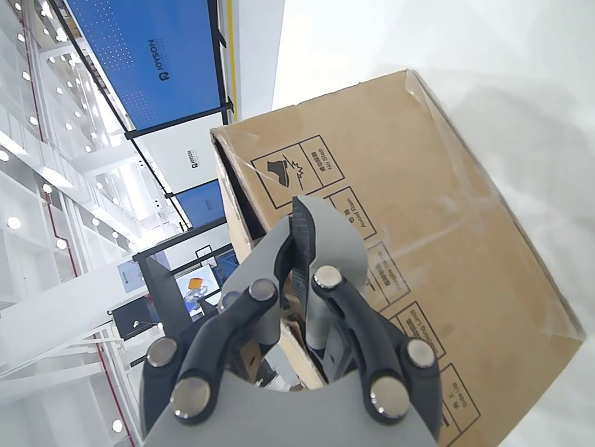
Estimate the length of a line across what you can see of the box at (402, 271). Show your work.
Actual size ≈ 24.0 cm
Endpoints: (287, 107), (512, 428)
Apparent size = √((512 - 287)² + (428 - 107)²) = 392 px
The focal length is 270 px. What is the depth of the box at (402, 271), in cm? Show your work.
Depth = focal length × actual size / apparent size = 270 × 24.0 / 392 = 16.5 cm
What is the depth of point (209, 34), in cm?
218.4
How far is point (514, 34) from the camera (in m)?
0.140
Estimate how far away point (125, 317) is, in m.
3.349
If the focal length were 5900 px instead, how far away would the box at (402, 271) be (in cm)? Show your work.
Depth = focal length × actual size / apparent size = 5900 × 24.0 / 392 = 361.2 cm
